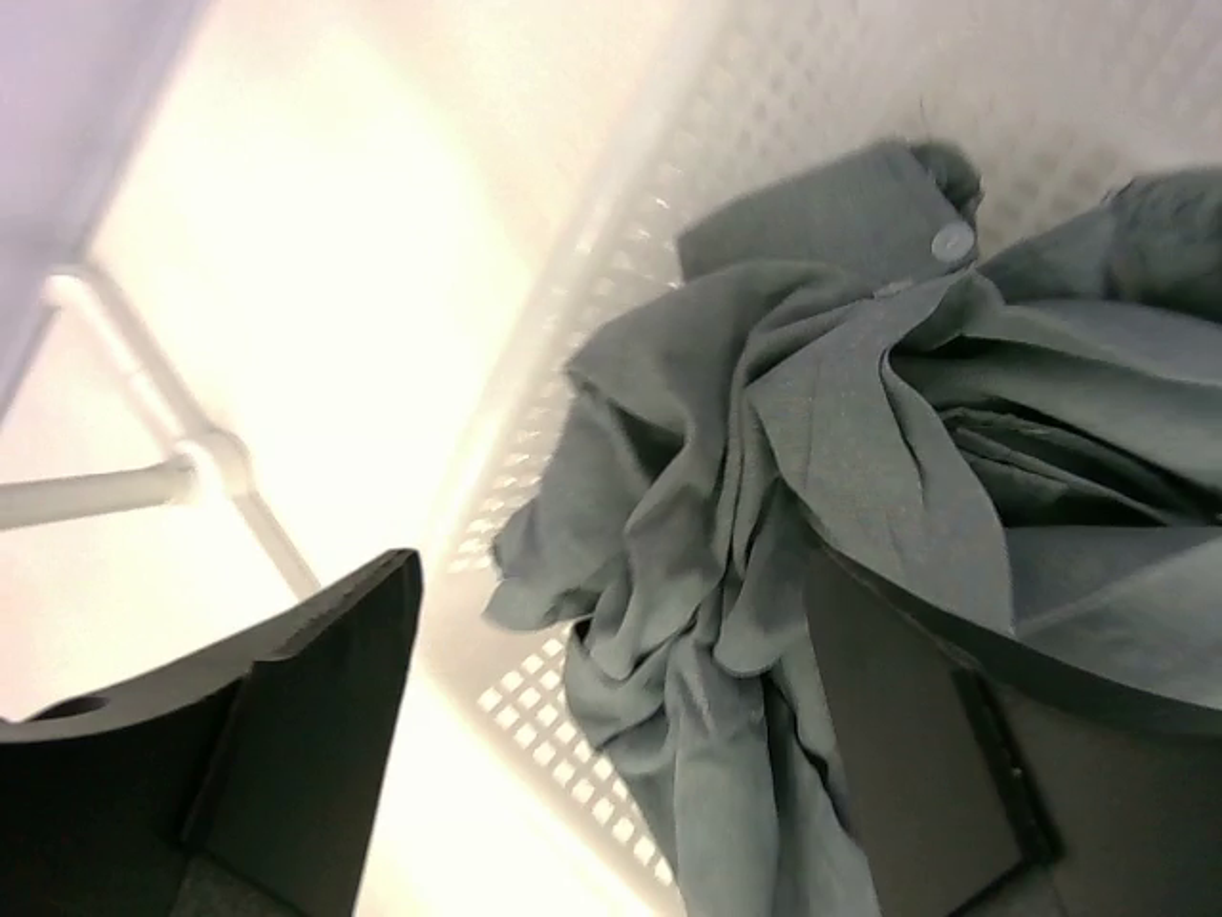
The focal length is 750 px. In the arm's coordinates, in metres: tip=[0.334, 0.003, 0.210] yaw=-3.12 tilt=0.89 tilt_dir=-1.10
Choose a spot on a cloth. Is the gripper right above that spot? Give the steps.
Cloth: at (990, 430)
Going straight down, the gripper lands at: (756, 502)
Offset right in the picture ≈ 0.065 m
Offset up in the picture ≈ 0.023 m
Picture right, in the arm's axes = (cos(yaw), sin(yaw)) = (cos(-3.12), sin(-3.12)) = (-1.000, -0.022)
Picture up, in the arm's axes = (-sin(yaw), cos(yaw)) = (0.022, -1.000)
Move = offset right × picture right + offset up × picture up = 0.065 × (-1.000, -0.022) + 0.023 × (0.022, -1.000) = (-0.064, -0.024) m
Target = tip + move = (0.334, 0.003) + (-0.064, -0.024) = (0.270, -0.021) m
Length of the move = √((-0.064)² + (-0.024)²) = 0.068 m
Lined up (within 0.02 m)? 0.068 ≥ 0.02, so no
